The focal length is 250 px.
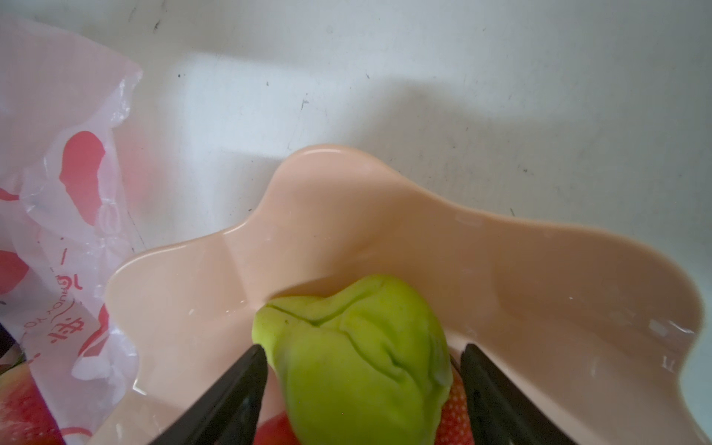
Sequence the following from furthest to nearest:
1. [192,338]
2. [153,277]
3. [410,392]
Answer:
[192,338] > [153,277] > [410,392]

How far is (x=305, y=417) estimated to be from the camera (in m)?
0.080

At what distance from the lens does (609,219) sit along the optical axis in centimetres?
12.0

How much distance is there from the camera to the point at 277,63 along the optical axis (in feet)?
0.503

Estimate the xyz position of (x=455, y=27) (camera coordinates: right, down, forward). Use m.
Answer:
(0.049, -0.094, 0.132)

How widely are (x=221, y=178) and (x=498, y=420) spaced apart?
179 mm

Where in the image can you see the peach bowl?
(384,230)

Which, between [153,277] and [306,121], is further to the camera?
[306,121]

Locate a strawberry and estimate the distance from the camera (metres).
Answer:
(457,416), 0.106 metres

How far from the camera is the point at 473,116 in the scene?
0.131 m

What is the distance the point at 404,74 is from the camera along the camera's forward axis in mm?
138

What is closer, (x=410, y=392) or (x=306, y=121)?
(x=410, y=392)

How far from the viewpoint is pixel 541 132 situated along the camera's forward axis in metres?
0.125

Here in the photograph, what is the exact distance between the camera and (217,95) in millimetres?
163

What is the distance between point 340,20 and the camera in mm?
144

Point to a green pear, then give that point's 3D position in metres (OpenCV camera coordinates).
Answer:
(366,347), at (0.001, 0.041, 0.083)

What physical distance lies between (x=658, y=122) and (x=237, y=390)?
19.9 centimetres

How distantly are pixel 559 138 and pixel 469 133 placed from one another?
0.042 m

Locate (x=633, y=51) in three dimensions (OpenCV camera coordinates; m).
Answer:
(0.126, -0.072, 0.116)

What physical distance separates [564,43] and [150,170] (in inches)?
10.21
